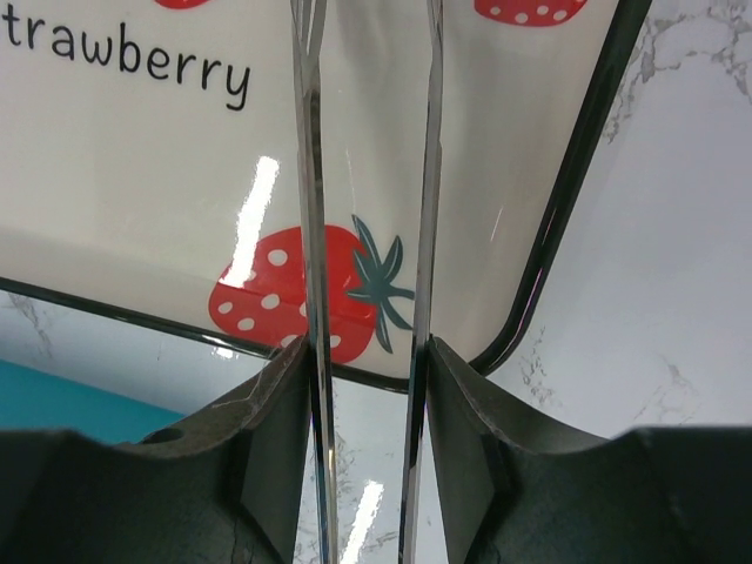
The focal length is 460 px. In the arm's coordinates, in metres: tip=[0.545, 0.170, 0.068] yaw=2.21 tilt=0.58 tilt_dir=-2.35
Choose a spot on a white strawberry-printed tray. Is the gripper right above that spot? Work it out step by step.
White strawberry-printed tray: pixel (149, 141)
Spot straight below the gripper: (379, 300)
Gap right in the image ≈ -0.092 m
Gap up in the image ≈ 0.065 m
Image right, in the arm's axes = (cos(yaw), sin(yaw)) = (cos(2.21), sin(2.21)) = (-0.597, 0.803)
Image up, in the arm's axes = (-sin(yaw), cos(yaw)) = (-0.803, -0.597)
Move = gap right * image right + gap up * image up = -0.092 * (-0.597, 0.803) + 0.065 * (-0.803, -0.597) = (0.003, -0.113) m
New position = tip + move = (0.545, 0.170) + (0.003, -0.113) = (0.548, 0.057) m
Length of the move = sqrt(0.003^2 + (-0.113)^2) = 0.113 m
Lined up (within 0.02 m)? 0.113 >= 0.02, so no
